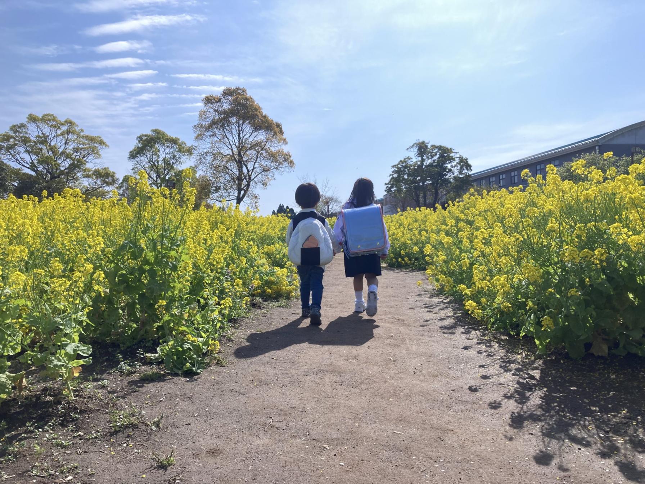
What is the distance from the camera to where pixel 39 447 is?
2.21 meters

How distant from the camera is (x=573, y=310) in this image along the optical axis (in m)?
3.13

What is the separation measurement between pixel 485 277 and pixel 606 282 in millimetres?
2151

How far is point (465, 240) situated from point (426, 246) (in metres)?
1.13

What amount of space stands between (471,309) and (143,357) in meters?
3.38

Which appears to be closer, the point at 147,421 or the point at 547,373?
the point at 147,421

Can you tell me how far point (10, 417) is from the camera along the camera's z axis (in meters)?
2.48

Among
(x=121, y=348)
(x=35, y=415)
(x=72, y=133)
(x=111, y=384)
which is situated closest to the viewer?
(x=35, y=415)

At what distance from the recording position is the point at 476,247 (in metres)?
5.78

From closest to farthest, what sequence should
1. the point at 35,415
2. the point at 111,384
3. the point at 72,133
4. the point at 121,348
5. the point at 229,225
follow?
the point at 35,415 < the point at 111,384 < the point at 121,348 < the point at 229,225 < the point at 72,133

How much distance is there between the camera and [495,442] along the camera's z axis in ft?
7.91

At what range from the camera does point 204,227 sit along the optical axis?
196 inches

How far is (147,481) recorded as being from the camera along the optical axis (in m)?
2.02

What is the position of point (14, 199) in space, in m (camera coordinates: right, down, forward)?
(-4.80, -0.66, 6.88)

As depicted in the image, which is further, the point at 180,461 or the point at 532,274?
the point at 532,274

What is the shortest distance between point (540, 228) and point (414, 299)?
292 centimetres

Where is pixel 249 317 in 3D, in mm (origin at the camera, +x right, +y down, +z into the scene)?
(-897, 924, 5430)

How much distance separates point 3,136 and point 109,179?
7.34 metres

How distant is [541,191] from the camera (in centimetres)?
616

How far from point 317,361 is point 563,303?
1.95m

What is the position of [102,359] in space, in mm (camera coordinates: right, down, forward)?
(-1712, 916, 3426)

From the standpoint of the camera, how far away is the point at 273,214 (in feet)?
54.3

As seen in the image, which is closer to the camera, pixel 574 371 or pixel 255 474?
pixel 255 474
